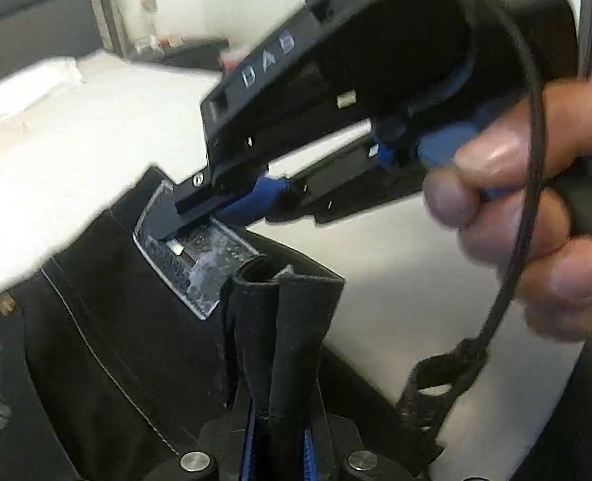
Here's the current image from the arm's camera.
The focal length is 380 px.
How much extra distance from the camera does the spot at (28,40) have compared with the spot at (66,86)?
18.3 centimeters.

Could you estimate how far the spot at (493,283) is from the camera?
24.3 centimeters.

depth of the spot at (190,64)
186.5 centimeters.

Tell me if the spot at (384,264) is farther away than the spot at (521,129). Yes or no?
Yes.

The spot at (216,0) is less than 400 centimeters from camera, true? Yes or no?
Yes.

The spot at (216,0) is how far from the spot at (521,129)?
257.1 centimeters.

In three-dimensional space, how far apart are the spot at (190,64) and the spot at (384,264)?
198.8 centimeters.

